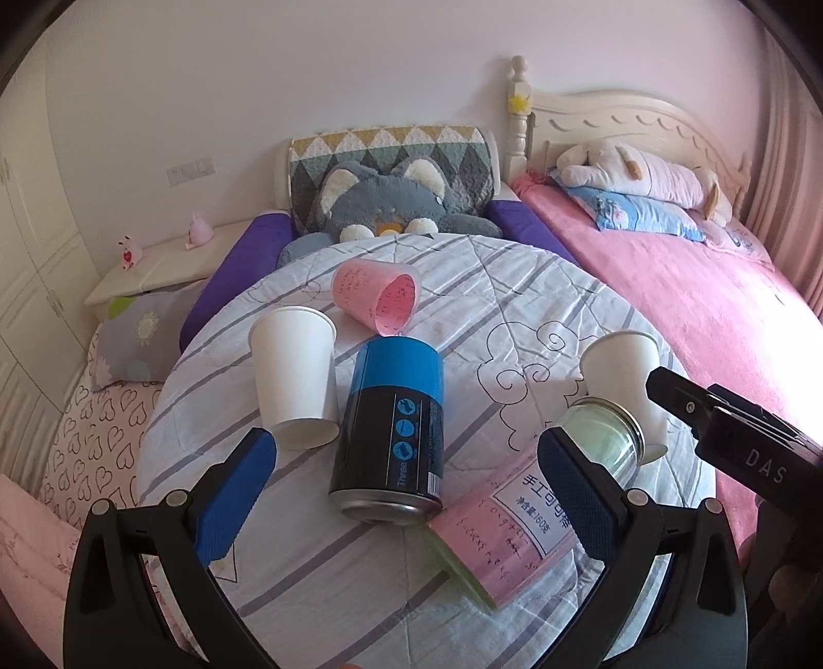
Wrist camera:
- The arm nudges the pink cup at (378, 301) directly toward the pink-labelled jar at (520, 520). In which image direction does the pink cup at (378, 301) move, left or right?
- Right.
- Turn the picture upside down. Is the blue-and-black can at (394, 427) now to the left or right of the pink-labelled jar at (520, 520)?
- Right.
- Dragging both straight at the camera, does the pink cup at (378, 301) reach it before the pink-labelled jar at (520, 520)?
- No.
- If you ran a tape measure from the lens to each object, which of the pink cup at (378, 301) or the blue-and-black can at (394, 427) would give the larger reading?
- The pink cup.
